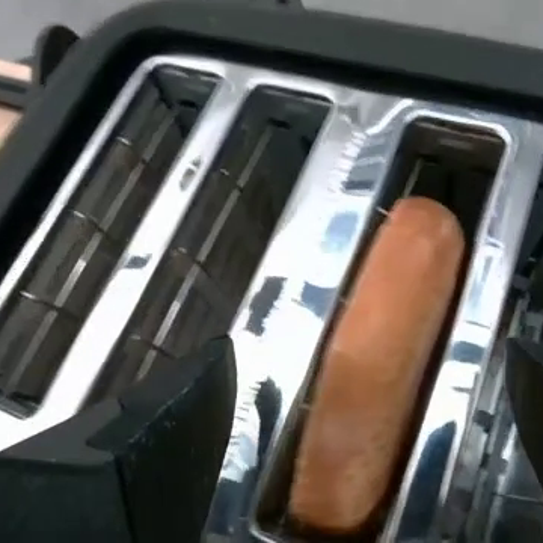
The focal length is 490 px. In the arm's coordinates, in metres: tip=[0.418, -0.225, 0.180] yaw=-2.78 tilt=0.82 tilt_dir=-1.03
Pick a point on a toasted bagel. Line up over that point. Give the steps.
Toasted bagel: pixel (376, 362)
Where the gripper would land: (372, 359)
Error right in the image ≈ 0.001 m
Error up in the image ≈ -0.001 m
Image right, in the arm's axes = (cos(yaw), sin(yaw)) = (cos(-2.78), sin(-2.78)) = (-0.935, -0.354)
Image up, in the arm's axes = (-sin(yaw), cos(yaw)) = (0.354, -0.935)
Move = error right × image right + error up × image up = 0.001 × (-0.935, -0.354) + (-0.001) × (0.354, -0.935) = (-0.001, 0.001) m
Target = tip + move = (0.418, -0.225) + (-0.001, 0.001) = (0.417, -0.224) m
Distance to move = √((-0.001)² + 0.001²) = 0.001 m
Lined up before the move (within 0.02 m)? 0.001 < 0.02, so yes
